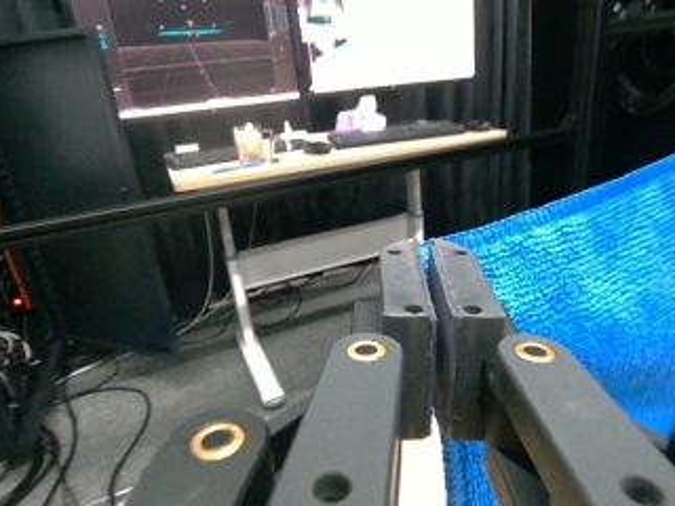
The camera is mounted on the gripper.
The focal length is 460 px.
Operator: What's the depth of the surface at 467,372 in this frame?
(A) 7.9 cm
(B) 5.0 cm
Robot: (A) 7.9 cm
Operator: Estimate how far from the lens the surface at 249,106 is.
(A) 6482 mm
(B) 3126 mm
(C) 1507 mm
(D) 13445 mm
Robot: (C) 1507 mm
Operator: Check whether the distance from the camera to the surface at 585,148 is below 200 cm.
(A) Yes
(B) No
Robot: (A) Yes
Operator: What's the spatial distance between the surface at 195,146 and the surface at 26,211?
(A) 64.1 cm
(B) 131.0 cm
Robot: (A) 64.1 cm
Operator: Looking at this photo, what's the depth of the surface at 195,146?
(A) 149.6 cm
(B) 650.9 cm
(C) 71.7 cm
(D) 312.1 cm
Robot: (A) 149.6 cm
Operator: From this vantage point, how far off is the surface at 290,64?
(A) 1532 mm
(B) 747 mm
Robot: (A) 1532 mm
